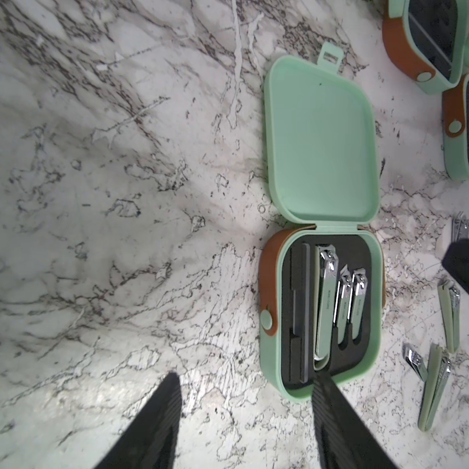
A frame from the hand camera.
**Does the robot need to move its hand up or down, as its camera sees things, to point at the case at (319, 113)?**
It's up.

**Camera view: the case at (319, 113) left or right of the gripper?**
That's right.

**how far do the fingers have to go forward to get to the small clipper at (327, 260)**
Around 3.7 in to go.

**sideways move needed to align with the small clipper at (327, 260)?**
From here, 2.4 in to the right.

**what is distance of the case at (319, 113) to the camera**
Somewhere near 7.8 in.

